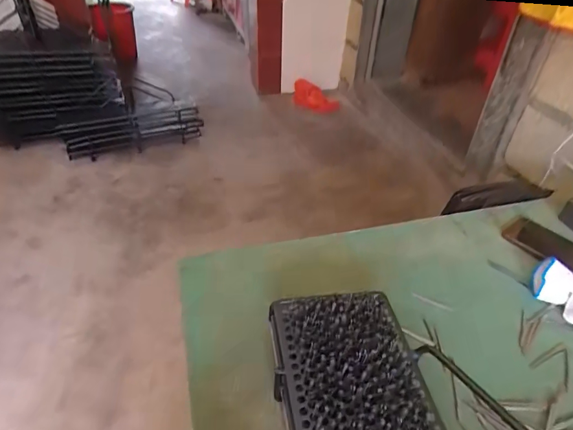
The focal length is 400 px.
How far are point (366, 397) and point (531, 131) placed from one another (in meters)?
1.217

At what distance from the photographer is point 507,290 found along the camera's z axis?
60.0 cm

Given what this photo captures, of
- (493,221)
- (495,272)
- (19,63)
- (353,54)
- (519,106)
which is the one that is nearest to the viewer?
(495,272)

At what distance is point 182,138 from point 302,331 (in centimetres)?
197.3

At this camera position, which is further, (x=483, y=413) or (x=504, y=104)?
(x=504, y=104)

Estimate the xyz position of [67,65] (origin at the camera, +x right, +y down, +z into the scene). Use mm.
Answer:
(-1108, -759, 2060)

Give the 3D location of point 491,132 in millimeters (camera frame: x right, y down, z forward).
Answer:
(739, -298, 1438)

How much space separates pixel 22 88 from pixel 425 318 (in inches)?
84.97

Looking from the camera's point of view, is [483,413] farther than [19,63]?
No

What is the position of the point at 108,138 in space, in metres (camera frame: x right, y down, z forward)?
(-0.867, -0.374, 1.977)

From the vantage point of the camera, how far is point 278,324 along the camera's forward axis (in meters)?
0.477

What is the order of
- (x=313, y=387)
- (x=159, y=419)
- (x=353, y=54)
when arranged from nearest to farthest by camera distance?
(x=313, y=387), (x=159, y=419), (x=353, y=54)

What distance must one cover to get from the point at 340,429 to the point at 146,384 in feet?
3.011

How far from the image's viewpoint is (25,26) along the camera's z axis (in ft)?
7.071

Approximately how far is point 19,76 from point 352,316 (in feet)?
7.055

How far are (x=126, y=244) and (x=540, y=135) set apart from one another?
146.2cm

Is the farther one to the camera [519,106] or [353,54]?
[353,54]

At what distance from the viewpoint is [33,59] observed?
186.8 centimetres

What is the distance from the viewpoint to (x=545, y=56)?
120.9cm

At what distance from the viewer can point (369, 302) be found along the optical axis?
479 millimetres

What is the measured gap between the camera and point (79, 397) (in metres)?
1.122

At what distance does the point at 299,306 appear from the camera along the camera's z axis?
47.4 cm

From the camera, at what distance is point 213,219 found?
1652mm
